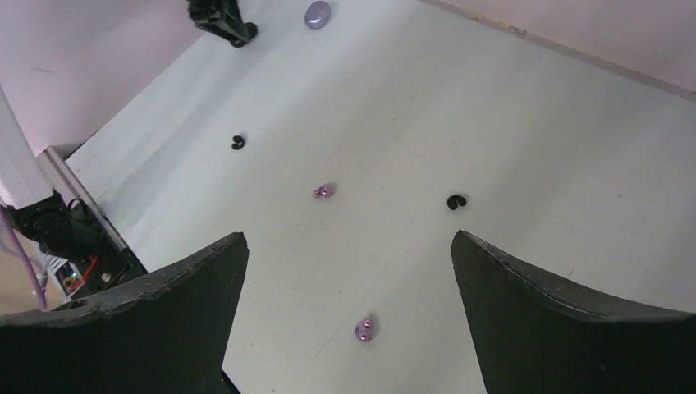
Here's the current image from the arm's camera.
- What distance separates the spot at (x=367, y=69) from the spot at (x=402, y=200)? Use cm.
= 27.4
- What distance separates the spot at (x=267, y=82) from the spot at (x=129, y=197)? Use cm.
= 33.7
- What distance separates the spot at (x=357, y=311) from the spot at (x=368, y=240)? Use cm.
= 10.1
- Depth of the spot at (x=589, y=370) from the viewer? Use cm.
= 6.5
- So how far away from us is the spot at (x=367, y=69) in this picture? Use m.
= 0.648
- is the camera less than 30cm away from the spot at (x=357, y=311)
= nope
